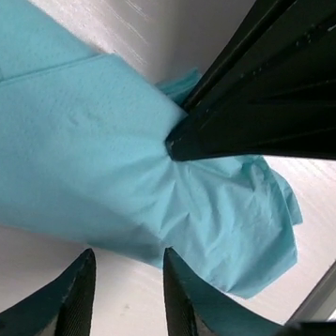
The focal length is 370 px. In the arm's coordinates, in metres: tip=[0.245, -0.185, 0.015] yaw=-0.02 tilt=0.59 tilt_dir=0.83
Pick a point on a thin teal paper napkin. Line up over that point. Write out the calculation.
Thin teal paper napkin: pixel (63, 163)
Going straight down, the gripper lands at: (123, 252)
Error right in the image ≈ -0.023 m
Error up in the image ≈ 0.044 m
Image right, in the arm's axes = (cos(yaw), sin(yaw)) = (cos(-0.02), sin(-0.02)) = (1.000, -0.020)
Image up, in the arm's axes = (-sin(yaw), cos(yaw)) = (0.020, 1.000)
Move = error right * image right + error up * image up = -0.023 * (1.000, -0.020) + 0.044 * (0.020, 1.000) = (-0.022, 0.044) m
New position = tip + move = (0.245, -0.185) + (-0.022, 0.044) = (0.223, -0.141) m
Distance to move = sqrt((-0.022)^2 + 0.044^2) = 0.049 m
Lined up before moving (within 0.02 m)? 0.049 >= 0.02, so no
